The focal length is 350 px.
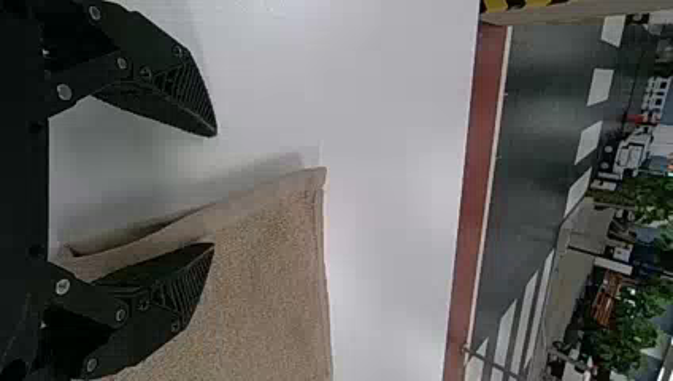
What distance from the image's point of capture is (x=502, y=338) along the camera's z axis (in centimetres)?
433.6

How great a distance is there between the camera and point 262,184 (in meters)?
0.25

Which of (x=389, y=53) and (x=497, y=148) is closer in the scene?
(x=389, y=53)

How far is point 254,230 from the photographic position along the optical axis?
0.24m

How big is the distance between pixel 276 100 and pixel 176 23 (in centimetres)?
7.8

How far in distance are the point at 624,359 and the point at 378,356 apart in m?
11.21

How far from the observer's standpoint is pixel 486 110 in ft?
8.28

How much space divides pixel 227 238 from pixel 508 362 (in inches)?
230.88

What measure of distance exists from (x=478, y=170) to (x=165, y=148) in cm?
274.0

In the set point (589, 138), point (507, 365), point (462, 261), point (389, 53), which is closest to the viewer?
point (389, 53)

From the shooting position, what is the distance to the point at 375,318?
38.6 centimetres

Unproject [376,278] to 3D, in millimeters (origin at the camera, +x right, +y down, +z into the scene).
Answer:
(44, 97, 374)

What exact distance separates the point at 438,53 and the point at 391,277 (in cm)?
25.1

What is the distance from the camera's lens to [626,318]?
8958 millimetres

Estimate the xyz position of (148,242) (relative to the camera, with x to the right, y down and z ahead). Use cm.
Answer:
(-10.7, 3.0, 19.5)

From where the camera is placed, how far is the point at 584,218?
6.90 meters

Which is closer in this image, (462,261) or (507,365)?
(462,261)

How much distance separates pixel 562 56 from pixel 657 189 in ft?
18.58

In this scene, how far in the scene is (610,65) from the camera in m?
5.95

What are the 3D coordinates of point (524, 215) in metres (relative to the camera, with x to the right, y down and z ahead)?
(2.154, 0.299, 3.922)

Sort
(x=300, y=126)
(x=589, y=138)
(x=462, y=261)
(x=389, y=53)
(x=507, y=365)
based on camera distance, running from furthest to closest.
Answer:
(x=589, y=138)
(x=507, y=365)
(x=462, y=261)
(x=389, y=53)
(x=300, y=126)

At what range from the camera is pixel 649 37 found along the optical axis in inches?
356.45
